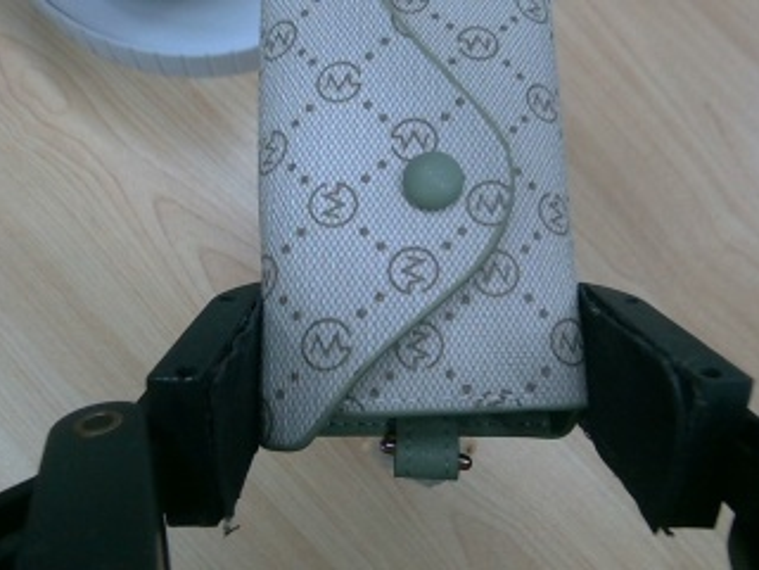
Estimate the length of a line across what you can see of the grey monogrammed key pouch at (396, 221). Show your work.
True size: about 5.2 cm
Endpoints: (263, 224), (569, 219)
Size in the image = sqrt((569 - 263)^2 + (224 - 219)^2) = 306 px
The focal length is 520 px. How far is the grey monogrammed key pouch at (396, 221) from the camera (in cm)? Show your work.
Depth = focal length * true size / size in the image = 520 * 5.2 / 306 = 8.8 cm
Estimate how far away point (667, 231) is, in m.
0.236
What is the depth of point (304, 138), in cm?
8.4
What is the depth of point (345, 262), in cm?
8.1
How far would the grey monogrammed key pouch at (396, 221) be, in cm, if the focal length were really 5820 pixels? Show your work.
Depth = focal length * true size / size in the image = 5820 * 5.2 / 306 = 98.9 cm
